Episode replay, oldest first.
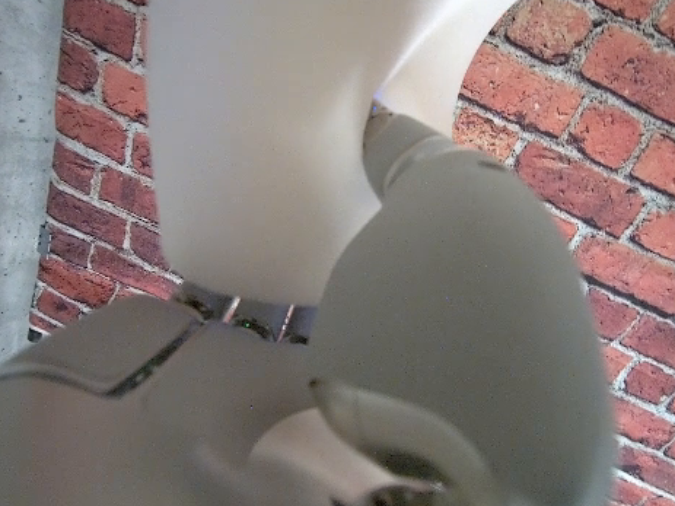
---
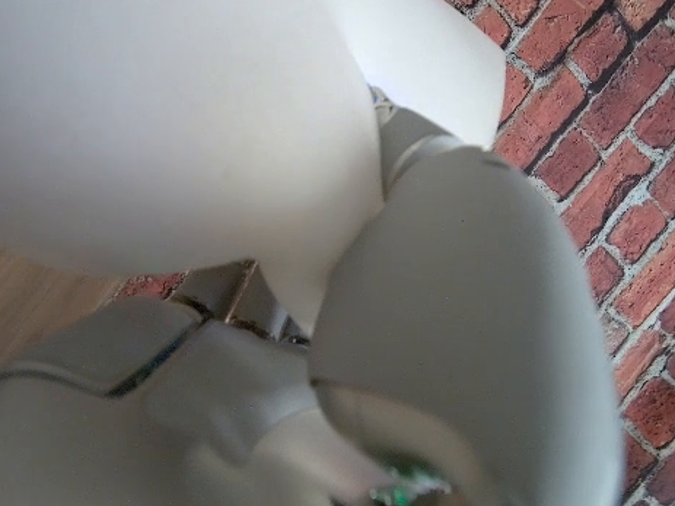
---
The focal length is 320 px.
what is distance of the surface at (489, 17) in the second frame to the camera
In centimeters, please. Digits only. 48.6
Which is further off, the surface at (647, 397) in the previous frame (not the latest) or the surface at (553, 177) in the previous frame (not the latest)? surface at (647, 397) in the previous frame (not the latest)
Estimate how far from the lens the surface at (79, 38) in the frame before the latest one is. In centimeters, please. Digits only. 46.2
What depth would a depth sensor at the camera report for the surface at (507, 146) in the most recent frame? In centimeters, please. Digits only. 48.2
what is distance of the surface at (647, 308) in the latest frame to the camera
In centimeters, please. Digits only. 49.1
